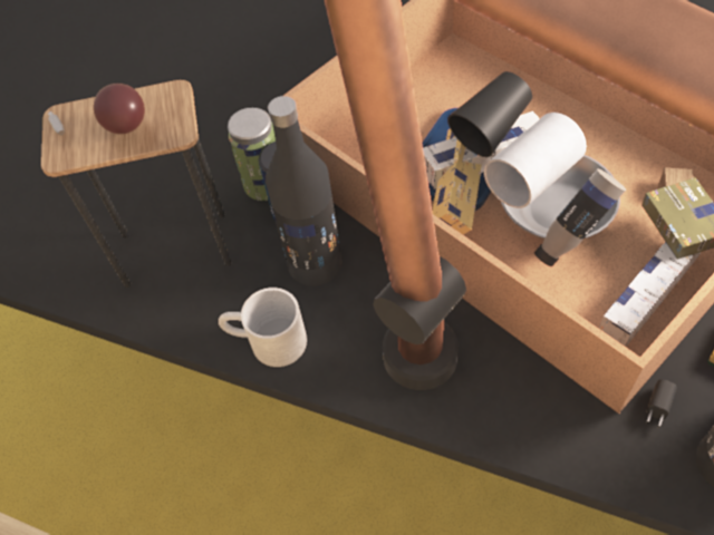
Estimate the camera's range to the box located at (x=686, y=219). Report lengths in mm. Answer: 968
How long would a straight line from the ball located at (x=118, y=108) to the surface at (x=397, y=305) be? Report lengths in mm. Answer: 374
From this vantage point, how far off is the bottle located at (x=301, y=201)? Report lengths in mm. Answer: 893
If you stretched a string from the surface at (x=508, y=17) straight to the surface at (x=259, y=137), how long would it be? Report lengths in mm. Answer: 620
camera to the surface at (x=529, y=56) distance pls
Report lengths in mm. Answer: 1211
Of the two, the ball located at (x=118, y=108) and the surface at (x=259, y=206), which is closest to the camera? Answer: ball located at (x=118, y=108)
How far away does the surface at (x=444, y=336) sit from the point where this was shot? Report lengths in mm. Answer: 949
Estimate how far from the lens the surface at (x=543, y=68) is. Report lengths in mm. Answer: 1205
